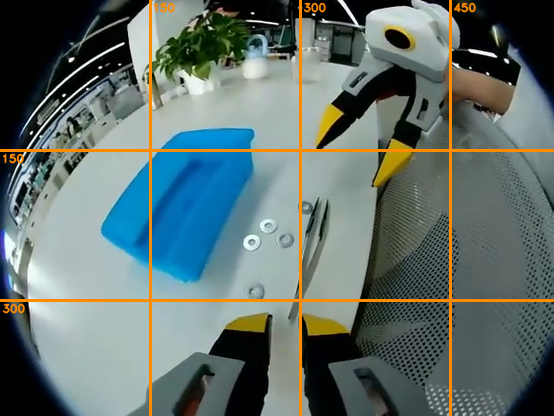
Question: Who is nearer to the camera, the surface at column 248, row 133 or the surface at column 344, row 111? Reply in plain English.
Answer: Between the surface at column 248, row 133 and the surface at column 344, row 111, the one more in the foreground is the surface at column 344, row 111.

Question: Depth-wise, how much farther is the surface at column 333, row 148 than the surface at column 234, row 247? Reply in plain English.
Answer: The depth of the surface at column 333, row 148 exceeds that of the surface at column 234, row 247 by 3.3 inches.

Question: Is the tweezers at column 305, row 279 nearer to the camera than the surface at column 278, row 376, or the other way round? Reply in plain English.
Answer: Comparing how far the surface at column 278, row 376 and the tweezers at column 305, row 279 are from the camera, the nearer is the surface at column 278, row 376.

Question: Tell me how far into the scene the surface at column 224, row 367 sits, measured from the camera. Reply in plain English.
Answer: The surface at column 224, row 367 lies at roughly 2.0 inches from the camera.

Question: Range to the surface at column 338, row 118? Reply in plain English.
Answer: The estimated depth of the surface at column 338, row 118 from the camera is 5.9 inches.

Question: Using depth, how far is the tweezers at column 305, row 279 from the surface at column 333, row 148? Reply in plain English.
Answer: The distance of the tweezers at column 305, row 279 from the surface at column 333, row 148 is about 7.7 inches.

